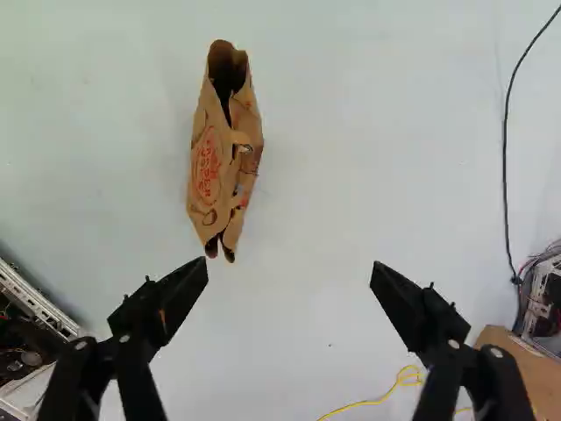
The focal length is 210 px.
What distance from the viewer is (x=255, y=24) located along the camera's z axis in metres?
0.578

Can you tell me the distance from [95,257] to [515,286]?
6.780ft

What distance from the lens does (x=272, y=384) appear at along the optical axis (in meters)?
0.979

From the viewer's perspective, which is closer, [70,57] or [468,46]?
[70,57]

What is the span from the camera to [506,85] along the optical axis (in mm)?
803

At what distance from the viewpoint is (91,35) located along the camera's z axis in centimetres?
51.0

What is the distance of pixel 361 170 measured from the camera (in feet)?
2.540

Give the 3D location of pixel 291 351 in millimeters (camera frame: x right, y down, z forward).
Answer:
(15, 600, 949)

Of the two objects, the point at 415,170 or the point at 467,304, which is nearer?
the point at 415,170

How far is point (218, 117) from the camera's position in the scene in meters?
0.344

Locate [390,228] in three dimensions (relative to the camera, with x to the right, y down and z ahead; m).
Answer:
(0.430, 0.039, 0.879)

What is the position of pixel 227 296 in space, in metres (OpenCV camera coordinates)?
(-0.232, 0.294, 0.801)

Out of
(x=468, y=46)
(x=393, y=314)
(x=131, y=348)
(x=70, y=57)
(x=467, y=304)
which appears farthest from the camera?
(x=467, y=304)

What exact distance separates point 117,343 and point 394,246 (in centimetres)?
98.3

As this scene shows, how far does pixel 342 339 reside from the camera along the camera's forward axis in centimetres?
100.1

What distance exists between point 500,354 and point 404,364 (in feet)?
4.660

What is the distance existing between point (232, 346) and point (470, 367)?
3.125ft

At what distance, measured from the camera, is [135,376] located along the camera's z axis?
0.087m

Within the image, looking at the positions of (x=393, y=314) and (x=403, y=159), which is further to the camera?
(x=403, y=159)

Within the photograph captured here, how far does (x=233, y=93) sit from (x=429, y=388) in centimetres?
38.5

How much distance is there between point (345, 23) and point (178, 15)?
18.67 inches

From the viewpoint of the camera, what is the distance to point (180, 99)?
0.593 metres

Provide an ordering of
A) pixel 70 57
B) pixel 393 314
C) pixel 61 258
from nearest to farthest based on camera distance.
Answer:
pixel 393 314
pixel 70 57
pixel 61 258
